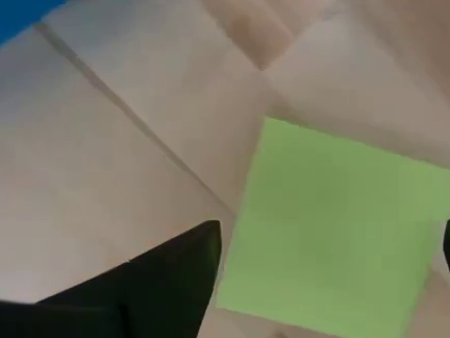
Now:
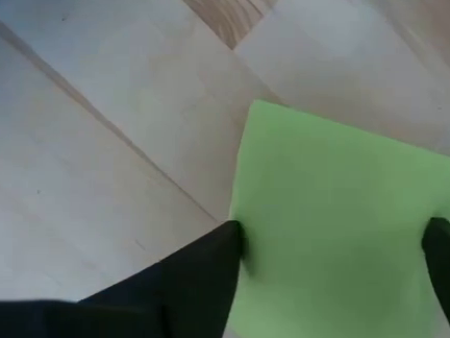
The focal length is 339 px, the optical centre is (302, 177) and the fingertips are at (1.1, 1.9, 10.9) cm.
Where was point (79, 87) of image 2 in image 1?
[120, 93]
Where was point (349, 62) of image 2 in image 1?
[353, 86]
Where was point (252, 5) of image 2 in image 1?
[282, 34]
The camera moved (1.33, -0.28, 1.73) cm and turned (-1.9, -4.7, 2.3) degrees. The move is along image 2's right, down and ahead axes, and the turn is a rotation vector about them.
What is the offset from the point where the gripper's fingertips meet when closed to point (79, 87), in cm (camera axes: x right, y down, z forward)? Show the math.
Match in image 1: (120, 93)
Lens distortion: small
Without the rotation = (120, 93) rotated by (1.9, 4.7, -2.3) degrees = (150, 91)
Parallax in x = 150 - 79 = 71 px
Pixels from centre = 150 - 302 = -152 px
Depth = (focal length * move right - pixels from centre * move ahead) / parallax = (339 * 1.33 - (-152) * 1.73) / 71 = (450.87 - (-262.96)) / 71 = 713.83 / 71 = 10.1 cm
Right of the camera: about -6.8 cm
Down from the camera: about -2.7 cm
From the fingertips = (right, down, depth) - fingertips = (-6.8, -2.7, 10.1) - (1.1, 1.9, 10.9) = (-7.9, -4.6, -0.8) cm
Would closing now pinch that exact spot? no
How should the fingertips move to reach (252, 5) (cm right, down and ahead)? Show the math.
Match in image 1: (282, 34)
Lens distortion: small
Without the rotation = (282, 34) rotated by (1.9, 4.7, -2.3) degrees = (304, 21)
Parallax in x = 304 - 252 = 52 px
Pixels from centre = 304 - 302 = 2 px
Depth = (focal length * move right - pixels from centre * move ahead) / parallax = (339 * 1.33 - 2 * 1.73) / 52 = (450.87 - 3.46) / 52 = 447.41 / 52 = 8.6 cm
Right of the camera = (x - centre x) * depth / focal length = (252 - 302) * 8.6 / 339 = -1.3 cm
Down from the camera = (y - centre y) * depth / focal length = (5 - 177) * 8.6 / 339 = -4.4 cm
From the fingertips = (right, down, depth) - fingertips = (-1.3, -4.4, 8.6) - (1.1, 1.9, 10.9) = (-2.4, -6.3, -2.3) cm
Would closing now pinch that exact spot? no
